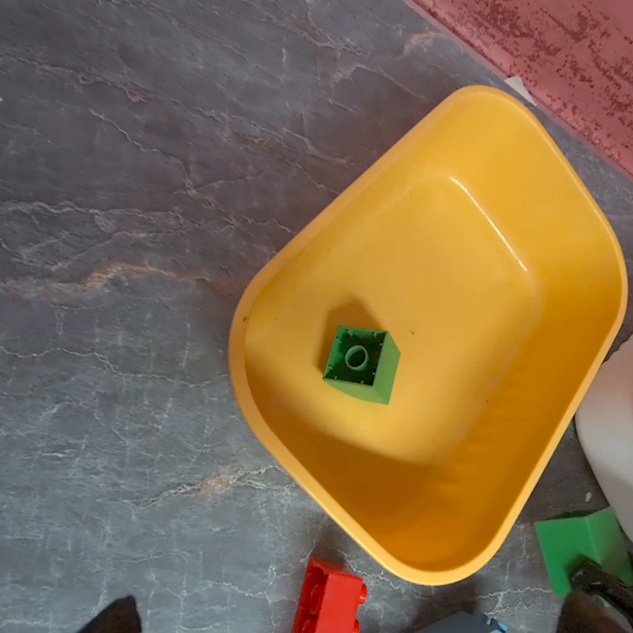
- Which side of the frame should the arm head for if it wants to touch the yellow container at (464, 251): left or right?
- right
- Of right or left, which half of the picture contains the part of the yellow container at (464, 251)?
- right
